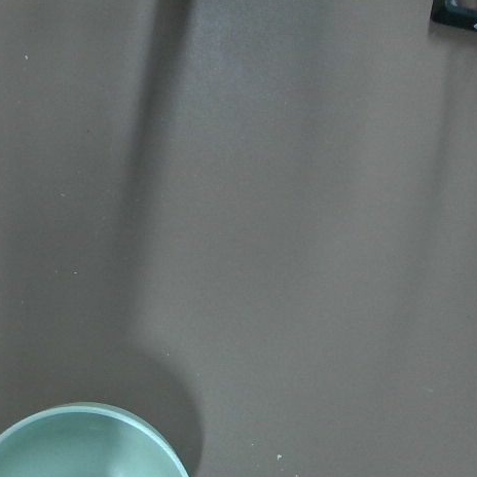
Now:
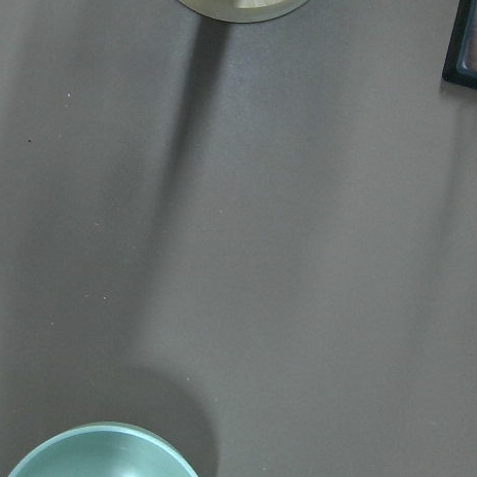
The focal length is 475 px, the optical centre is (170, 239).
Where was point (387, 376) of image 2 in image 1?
[378, 343]
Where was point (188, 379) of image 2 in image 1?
[168, 355]
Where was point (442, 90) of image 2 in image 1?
[430, 33]
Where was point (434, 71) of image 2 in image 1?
[421, 11]
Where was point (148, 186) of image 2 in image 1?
[116, 152]
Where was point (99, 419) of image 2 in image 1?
[76, 400]
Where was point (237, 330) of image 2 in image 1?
[218, 301]
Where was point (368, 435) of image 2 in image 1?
[360, 405]
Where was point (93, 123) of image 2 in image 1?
[53, 86]
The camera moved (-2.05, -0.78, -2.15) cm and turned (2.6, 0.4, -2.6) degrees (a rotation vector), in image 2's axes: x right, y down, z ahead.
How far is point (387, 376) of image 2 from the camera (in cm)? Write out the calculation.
Match in image 1: (378, 343)
Lens distortion: small
With the camera's turn undone = (378, 343) rotated by (-2.6, -0.4, 2.6) degrees = (371, 375)
Disparity in x = 371 - 387 = -16 px
Pixels from centre = 371 - 170 = 201 px
Depth = (focal length * move right - pixels from centre * move ahead) / disparity = (475 * (-2.05) - 201 * (-2.15)) / (-16) = (-973.75 - (-432.15)) / (-16) = -541.6 / (-16) = 33.9 cm
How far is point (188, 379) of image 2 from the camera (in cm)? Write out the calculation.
Match in image 1: (168, 355)
Lens distortion: small
With the camera's turn undone = (168, 355) rotated by (-2.6, -0.4, 2.6) degrees = (159, 378)
Disparity in x = 159 - 188 = -29 px
Pixels from centre = 159 - 170 = -11 px
Depth = (focal length * move right - pixels from centre * move ahead) / disparity = (475 * (-2.05) - (-11) * (-2.15)) / (-29) = (-973.75 - 23.65) / (-29) = -997.4 / (-29) = 34.4 cm
